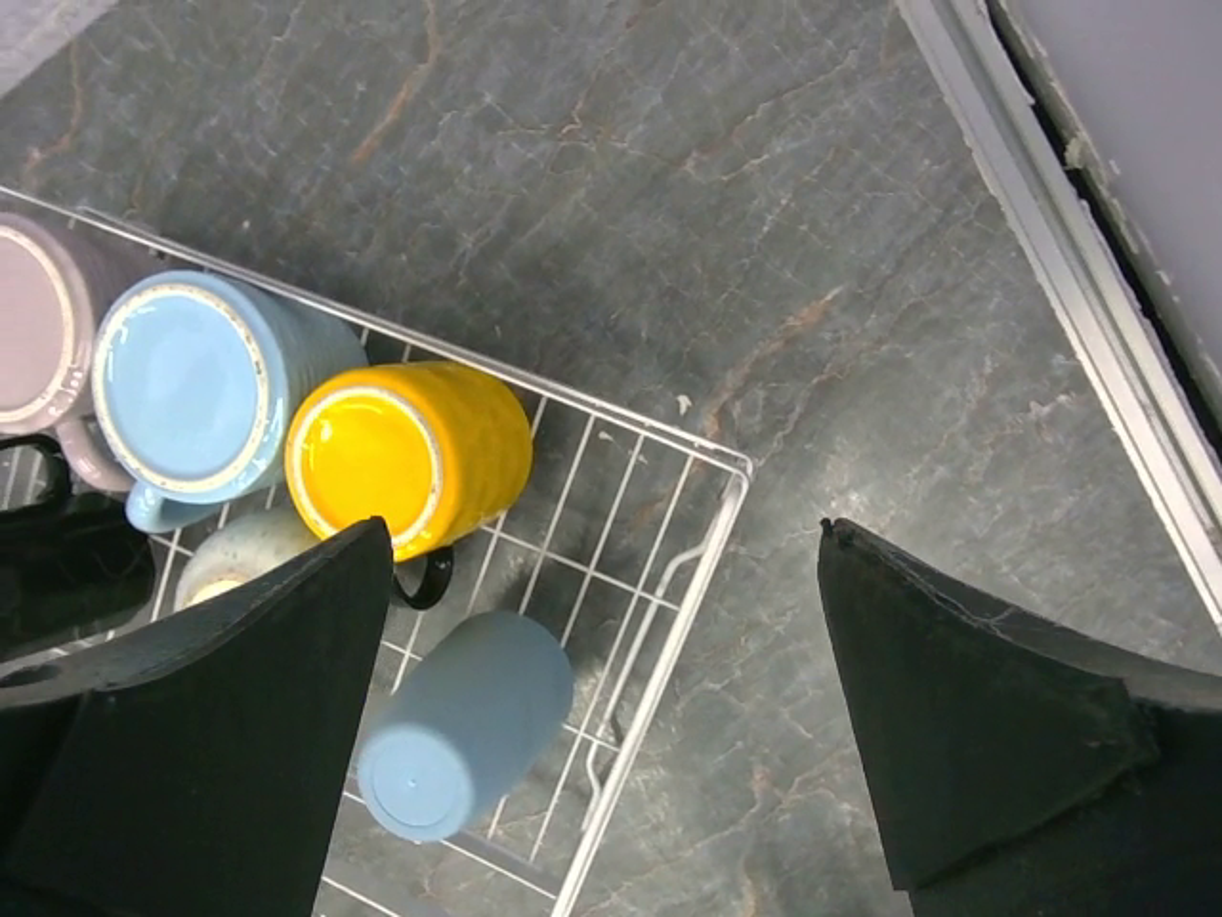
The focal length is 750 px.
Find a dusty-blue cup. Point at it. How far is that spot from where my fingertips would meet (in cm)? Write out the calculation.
Where the fingertips would meet: pixel (601, 545), depth: about 14.9 cm
Dusty-blue cup: pixel (478, 711), depth: about 31.3 cm
Ahead = object depth - fingertip depth = 31.3 - 14.9 = 16.4 cm
Right of the fingertips: about -5.4 cm
Down from the fingertips: about 8.9 cm
Straight-line distance = sqrt(ahead^2 + right^2 + down^2) = sqrt(16.4^2 + (-5.4)^2 + 8.9^2) = 19.4 cm
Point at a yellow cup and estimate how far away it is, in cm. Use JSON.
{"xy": [409, 444], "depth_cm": 30.1}
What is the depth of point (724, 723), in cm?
42.4
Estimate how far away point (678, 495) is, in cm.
41.4
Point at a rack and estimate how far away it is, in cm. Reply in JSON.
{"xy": [608, 549], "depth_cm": 42.7}
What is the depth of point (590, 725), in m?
0.442
